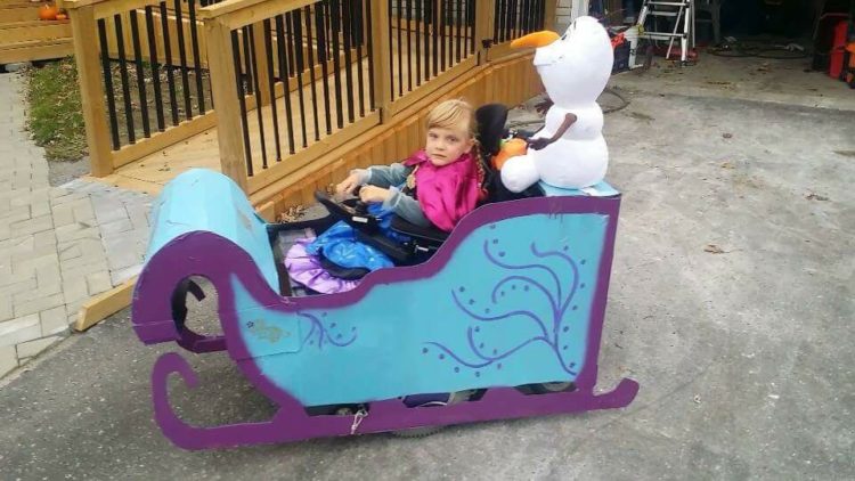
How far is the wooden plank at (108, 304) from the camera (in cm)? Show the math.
Opposite edges: (73, 323), (133, 289)
Actual size ≈ 31.8 cm
Size in the image = √((133 - 73)² + (323 - 289)²) = 69 px
Focal length ≈ 770 px
Distance = focal length × actual size / size in the image = 770 × 31.8 / 69 = 354.9 cm
